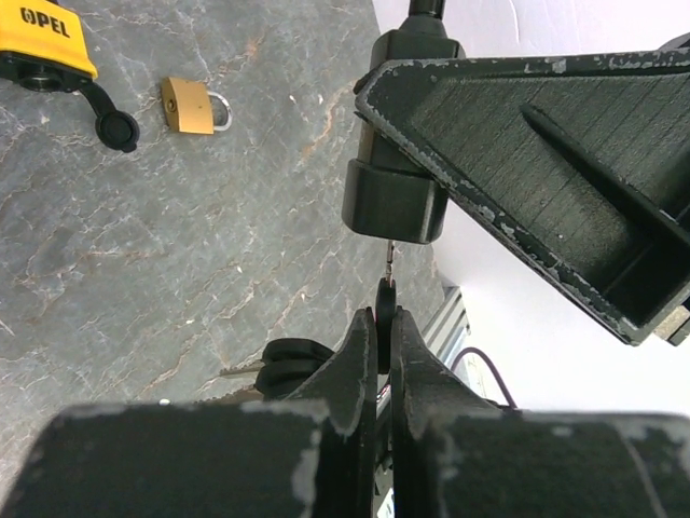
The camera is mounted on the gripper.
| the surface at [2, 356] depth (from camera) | 24.3 centimeters |
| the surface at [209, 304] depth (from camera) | 34.8 centimeters |
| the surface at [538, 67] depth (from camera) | 9.6 centimeters |
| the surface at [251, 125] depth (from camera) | 40.0 centimeters |
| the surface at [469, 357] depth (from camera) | 77.2 centimeters |
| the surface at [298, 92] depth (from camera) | 45.7 centimeters |
